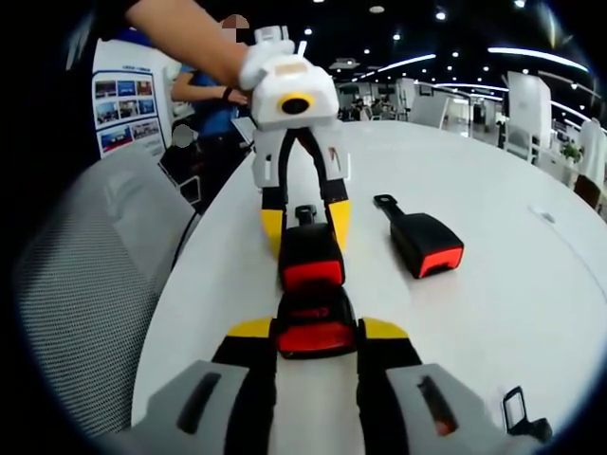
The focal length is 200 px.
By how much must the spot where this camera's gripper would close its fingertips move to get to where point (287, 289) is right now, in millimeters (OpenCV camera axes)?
(-21, -19, 18)

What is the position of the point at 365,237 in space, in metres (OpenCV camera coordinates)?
(0.059, 0.006, 0.211)

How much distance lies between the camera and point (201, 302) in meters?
0.161

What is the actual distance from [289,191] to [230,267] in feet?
0.620

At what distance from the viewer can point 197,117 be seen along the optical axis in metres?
0.798

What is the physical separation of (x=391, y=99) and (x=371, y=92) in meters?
0.669

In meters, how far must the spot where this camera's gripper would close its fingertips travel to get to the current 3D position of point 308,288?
0.025

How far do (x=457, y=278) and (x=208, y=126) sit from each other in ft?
3.666

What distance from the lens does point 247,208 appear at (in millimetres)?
313

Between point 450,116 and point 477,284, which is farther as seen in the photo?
point 450,116

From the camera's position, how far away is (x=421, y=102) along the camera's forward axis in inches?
47.63

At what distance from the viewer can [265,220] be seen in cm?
18.8

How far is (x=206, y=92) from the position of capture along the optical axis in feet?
2.231

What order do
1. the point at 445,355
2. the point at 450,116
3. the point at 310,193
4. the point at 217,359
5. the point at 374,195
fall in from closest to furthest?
the point at 217,359
the point at 445,355
the point at 374,195
the point at 310,193
the point at 450,116

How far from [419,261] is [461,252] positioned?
0.142 feet

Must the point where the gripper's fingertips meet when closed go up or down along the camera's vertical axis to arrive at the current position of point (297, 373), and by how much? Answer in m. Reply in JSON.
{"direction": "down", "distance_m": 0.029}

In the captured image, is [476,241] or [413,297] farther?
[476,241]

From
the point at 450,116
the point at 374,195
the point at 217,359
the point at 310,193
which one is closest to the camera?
the point at 217,359

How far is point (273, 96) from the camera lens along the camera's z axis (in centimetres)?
12.8

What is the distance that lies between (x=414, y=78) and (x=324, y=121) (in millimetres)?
7057

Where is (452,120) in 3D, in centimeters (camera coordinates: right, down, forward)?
(403.3, -315.8, 396.9)

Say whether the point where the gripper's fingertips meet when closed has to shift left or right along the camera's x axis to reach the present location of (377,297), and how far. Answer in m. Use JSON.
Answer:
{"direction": "right", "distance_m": 0.048}

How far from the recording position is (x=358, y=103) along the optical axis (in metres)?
5.092

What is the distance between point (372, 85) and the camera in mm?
4898

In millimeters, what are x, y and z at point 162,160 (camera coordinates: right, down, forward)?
(-1416, -678, 1433)

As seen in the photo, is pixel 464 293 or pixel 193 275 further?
pixel 193 275

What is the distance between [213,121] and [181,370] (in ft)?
3.470
